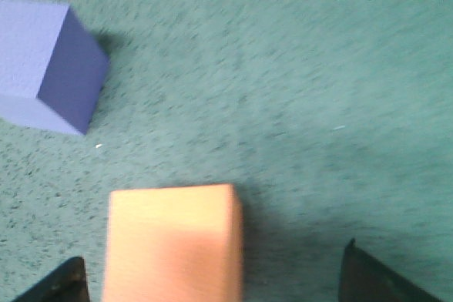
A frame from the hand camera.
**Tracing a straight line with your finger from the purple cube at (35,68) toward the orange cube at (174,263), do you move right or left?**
right

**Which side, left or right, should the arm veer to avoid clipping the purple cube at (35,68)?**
right

